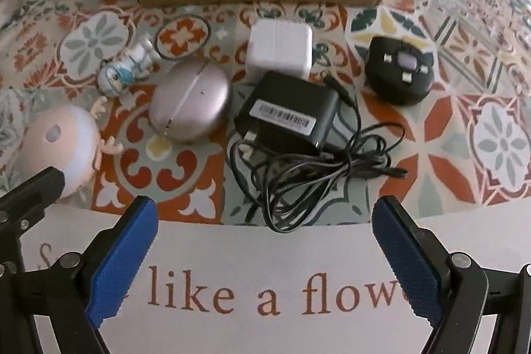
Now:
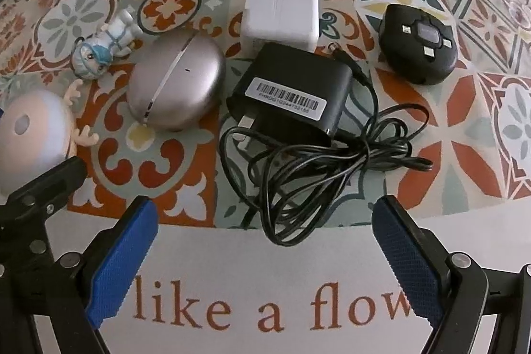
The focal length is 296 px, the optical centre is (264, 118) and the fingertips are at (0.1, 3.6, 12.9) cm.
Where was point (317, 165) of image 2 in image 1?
[308, 172]
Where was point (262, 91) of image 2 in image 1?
[263, 111]
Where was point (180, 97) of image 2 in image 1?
[195, 115]
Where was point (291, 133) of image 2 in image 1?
[287, 146]
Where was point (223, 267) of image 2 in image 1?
[228, 258]
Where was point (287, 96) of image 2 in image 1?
[284, 115]
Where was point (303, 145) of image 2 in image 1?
[295, 154]
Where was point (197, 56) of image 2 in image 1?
[209, 81]
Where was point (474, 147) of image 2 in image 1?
[449, 159]
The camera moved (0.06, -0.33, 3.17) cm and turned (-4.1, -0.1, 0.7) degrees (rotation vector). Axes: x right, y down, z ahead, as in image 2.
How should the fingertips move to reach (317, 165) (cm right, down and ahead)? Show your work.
In image 1: (308, 172)
Lens distortion: small
Without the rotation = (308, 172) rotated by (4.1, 0.1, -0.7) degrees = (309, 150)
Shift in y = 150 − 165 = -15 px
Pixels from centre = 150 − 118 = 32 px
Depth = (focal length × move down − pixels from centre × move ahead) ÷ shift = (296 × (-0.33) − 32 × 3.17) ÷ (-15) = (-97.68 − 101.44) ÷ (-15) = -199.12 ÷ (-15) = 13.3 cm
Right of the camera = (x − centre x) × depth ÷ focal length = (317 − 264) × 13.3 ÷ 296 = 2.4 cm
Down from the camera = (y − centre y) × depth ÷ focal length = (165 − 118) × 13.3 ÷ 296 = 2.1 cm
Offset = (right, down, depth) − fingertips = (2.4, 2.1, 13.3) − (0.1, 3.6, 12.9) = (2.3, -1.5, 0.4) cm
Between the fingers? maybe
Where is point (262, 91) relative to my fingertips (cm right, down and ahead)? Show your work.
In image 1: (263, 111)
Lens distortion: small
Without the rotation = (263, 111) rotated by (4.1, 0.1, -0.7) degrees = (263, 90)
Shift in x = 263 − 262 = 1 px, too small to triangulate
Estimated depth ≈ 13.9 cm
Right of the camera = (x − centre x) × depth ÷ focal length = (262 − 264) × 13.9 ÷ 296 = -0.1 cm
Down from the camera = (y − centre y) × depth ÷ focal length = (91 − 118) × 13.9 ÷ 296 = -1.3 cm
Offset = (right, down, depth) − fingertips = (-0.1, -1.3, 13.9) − (0.1, 3.6, 12.9) = (-0.2, -4.9, 1.0) cm
Between the fingers? no
